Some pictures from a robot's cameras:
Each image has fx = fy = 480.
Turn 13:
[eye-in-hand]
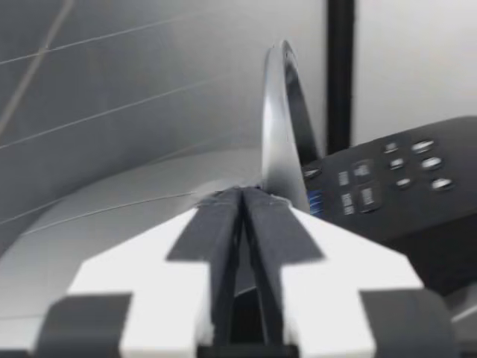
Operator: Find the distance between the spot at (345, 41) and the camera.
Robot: Its depth is about 15.4 inches.
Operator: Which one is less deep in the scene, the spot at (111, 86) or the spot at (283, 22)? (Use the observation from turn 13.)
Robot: That would be the spot at (111, 86).
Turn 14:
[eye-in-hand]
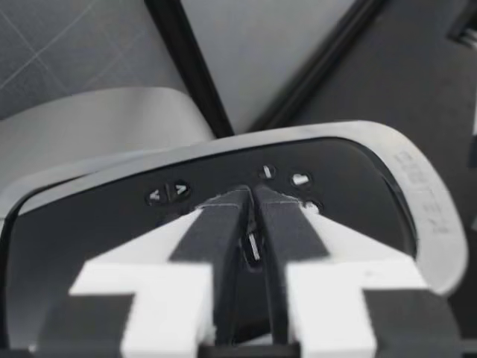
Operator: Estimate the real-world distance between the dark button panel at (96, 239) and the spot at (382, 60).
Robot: Just about 18.9 inches.
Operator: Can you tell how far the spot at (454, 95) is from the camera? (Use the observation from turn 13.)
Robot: Its depth is about 20.0 inches.
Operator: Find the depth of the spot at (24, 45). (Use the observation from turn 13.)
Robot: Depth: 10.4 inches.
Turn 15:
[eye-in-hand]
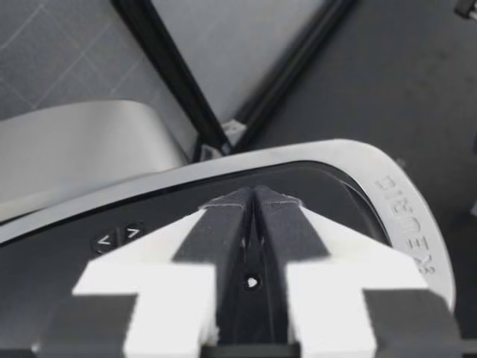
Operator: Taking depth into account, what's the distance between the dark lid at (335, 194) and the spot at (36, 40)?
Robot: The distance is about 8.5 inches.
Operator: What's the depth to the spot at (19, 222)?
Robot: Roughly 8.2 inches from the viewpoint.
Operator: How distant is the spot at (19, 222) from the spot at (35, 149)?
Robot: Estimated: 1.7 inches.
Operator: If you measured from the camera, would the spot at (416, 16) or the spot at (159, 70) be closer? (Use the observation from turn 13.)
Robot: Pretty sure it's the spot at (159, 70).
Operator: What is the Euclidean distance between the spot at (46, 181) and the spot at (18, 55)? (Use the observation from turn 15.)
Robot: Around 4.5 inches, point to point.
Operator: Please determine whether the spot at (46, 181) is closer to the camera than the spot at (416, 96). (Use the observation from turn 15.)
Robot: yep
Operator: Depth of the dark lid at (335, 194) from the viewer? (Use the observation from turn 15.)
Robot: Approximately 7.7 inches.
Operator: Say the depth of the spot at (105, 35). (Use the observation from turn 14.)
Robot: I'd say 13.4 inches.
